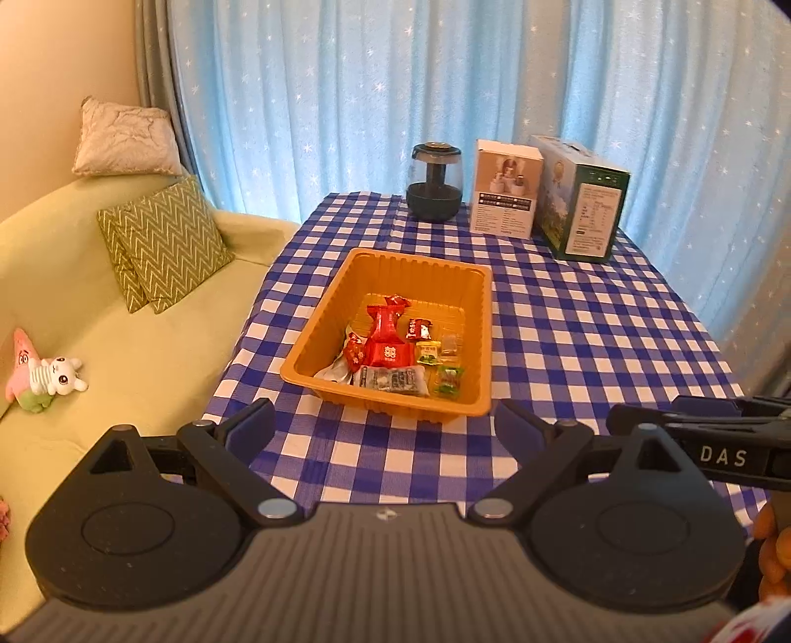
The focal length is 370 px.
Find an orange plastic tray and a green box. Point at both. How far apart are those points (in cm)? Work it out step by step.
Orange plastic tray: at (451, 293), depth ≈ 54.8 cm
Green box: at (583, 190), depth ≈ 58.1 cm
Offset across the image ≈ 32.9 cm
Depth offset = 58.1 - 54.8 = 3.3 cm
Distance = √(offset across the image² + depth offset²) = √(32.9² + 3.3²) = 33.1 cm
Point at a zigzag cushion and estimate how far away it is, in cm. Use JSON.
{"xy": [168, 235], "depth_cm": 105.7}
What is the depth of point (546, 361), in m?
0.467
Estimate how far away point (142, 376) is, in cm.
83.9
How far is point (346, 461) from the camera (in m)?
0.354
